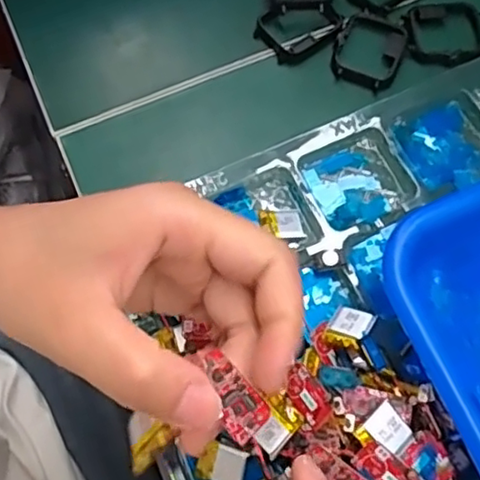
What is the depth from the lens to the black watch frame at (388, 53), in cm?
35.3
